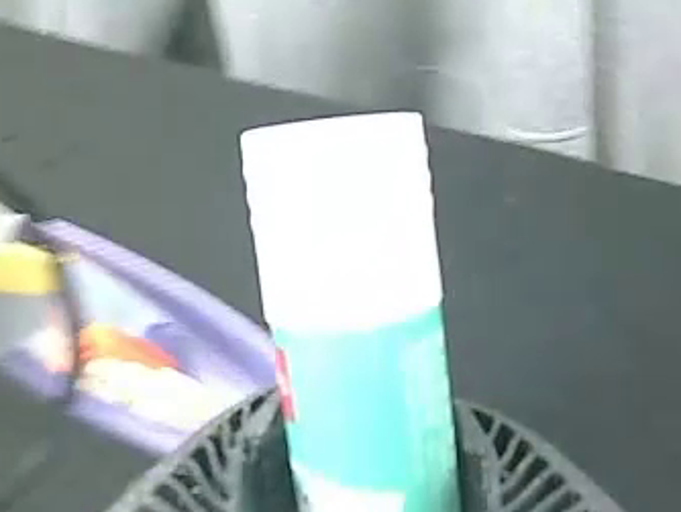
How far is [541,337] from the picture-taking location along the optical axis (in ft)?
1.41

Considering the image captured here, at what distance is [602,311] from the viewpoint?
43.3cm

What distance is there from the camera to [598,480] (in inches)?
15.29

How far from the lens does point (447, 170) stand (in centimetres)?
49.1

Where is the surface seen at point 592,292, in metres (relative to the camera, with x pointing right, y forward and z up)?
(0.123, 0.439, -0.018)

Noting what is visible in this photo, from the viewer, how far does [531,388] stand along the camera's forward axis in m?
0.42

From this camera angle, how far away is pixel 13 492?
1.399ft

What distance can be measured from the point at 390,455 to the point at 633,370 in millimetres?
326

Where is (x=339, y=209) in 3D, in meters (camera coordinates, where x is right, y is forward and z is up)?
(0.000, 0.111, 0.006)

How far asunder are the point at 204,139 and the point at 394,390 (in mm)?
422

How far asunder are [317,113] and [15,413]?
8.58 inches

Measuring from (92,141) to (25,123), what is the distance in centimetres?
4.4

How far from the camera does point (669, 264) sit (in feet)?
1.45

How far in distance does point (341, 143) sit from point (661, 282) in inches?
14.32

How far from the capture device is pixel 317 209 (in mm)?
111

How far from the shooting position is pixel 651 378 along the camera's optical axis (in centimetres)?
41.0

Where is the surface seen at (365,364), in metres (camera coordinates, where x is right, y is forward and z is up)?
(0.003, 0.114, -0.013)
